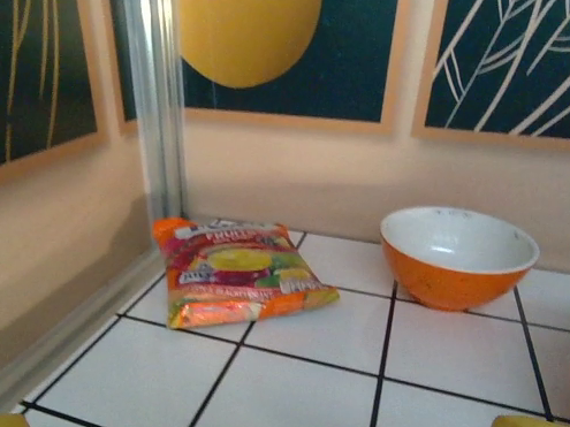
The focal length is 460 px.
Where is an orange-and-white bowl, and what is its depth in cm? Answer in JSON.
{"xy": [457, 257], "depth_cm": 38.8}
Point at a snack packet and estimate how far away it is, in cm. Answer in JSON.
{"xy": [236, 272], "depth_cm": 35.7}
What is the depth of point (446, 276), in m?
0.32
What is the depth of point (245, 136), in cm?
50.3
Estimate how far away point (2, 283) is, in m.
0.34
